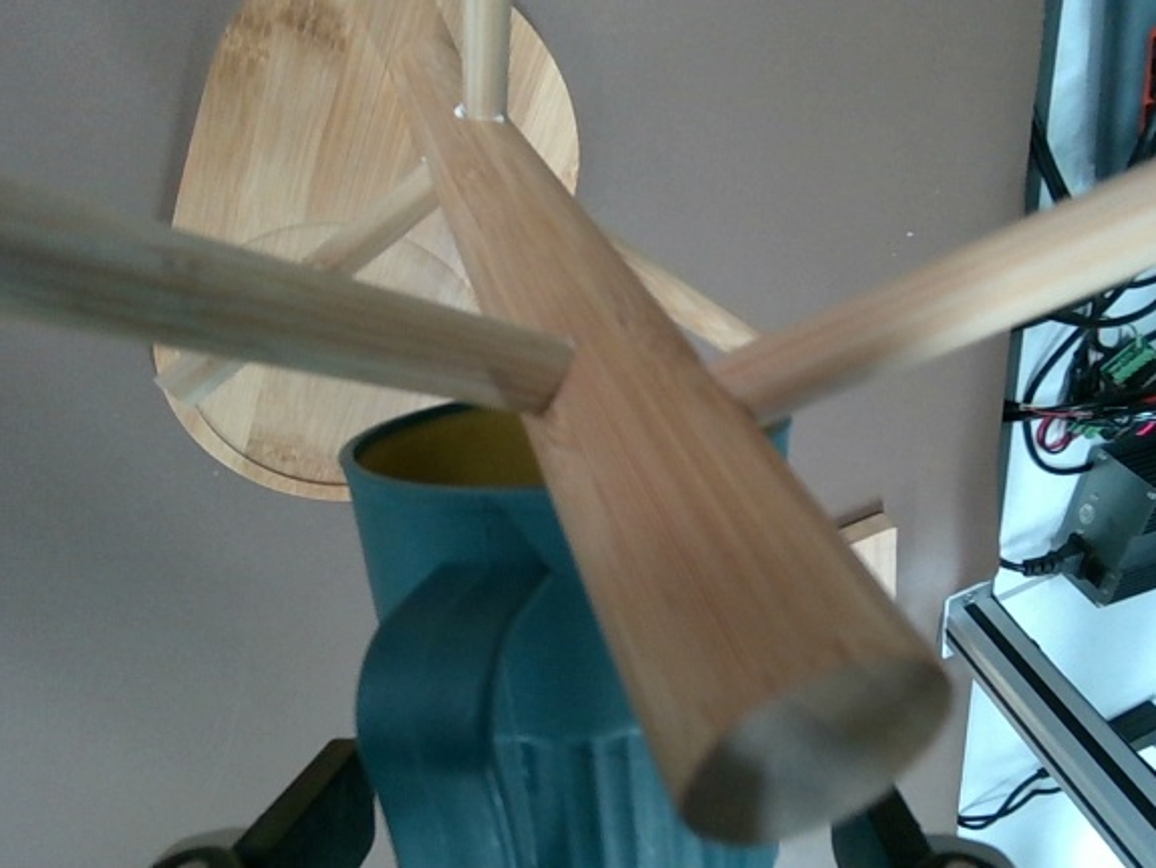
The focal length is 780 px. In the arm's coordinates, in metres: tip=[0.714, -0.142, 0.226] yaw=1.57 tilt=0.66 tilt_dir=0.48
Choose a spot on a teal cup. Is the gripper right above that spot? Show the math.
Teal cup: at (544, 844)
Spot straight below the gripper: (443, 331)
Error right in the image: about -0.016 m, after correcting for the viewing angle (in raw pixels, the point is right of the landing spot)
Error up in the image: about 0.035 m, after correcting for the viewing angle (in raw pixels, the point is below the landing spot)
Image right, in the arm's axes = (cos(yaw), sin(yaw)) = (cos(1.57), sin(1.57)) = (0.001, 1.000)
Image up, in the arm's axes = (-sin(yaw), cos(yaw)) = (-1.000, 0.001)
Move = error right * image right + error up * image up = -0.016 * (0.001, 1.000) + 0.035 * (-1.000, 0.001) = (-0.035, -0.016) m
New position = tip + move = (0.714, -0.142) + (-0.035, -0.016) = (0.679, -0.158) m
Distance to move = sqrt((-0.035)^2 + (-0.016)^2) = 0.038 m
Lined up (within 0.02 m)? 0.038 >= 0.02, so no
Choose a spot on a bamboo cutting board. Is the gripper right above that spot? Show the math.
Bamboo cutting board: at (303, 141)
Spot straight below the gripper: (443, 331)
Error right in the image: about -0.036 m
Error up in the image: about 0.084 m
Image right, in the arm's axes = (cos(yaw), sin(yaw)) = (cos(1.57), sin(1.57)) = (0.001, 1.000)
Image up, in the arm's axes = (-sin(yaw), cos(yaw)) = (-1.000, 0.001)
Move = error right * image right + error up * image up = -0.036 * (0.001, 1.000) + 0.084 * (-1.000, 0.001) = (-0.084, -0.036) m
New position = tip + move = (0.714, -0.142) + (-0.084, -0.036) = (0.630, -0.178) m
Distance to move = sqrt((-0.084)^2 + (-0.036)^2) = 0.091 m
Lined up (within 0.02 m)? 0.091 >= 0.02, so no
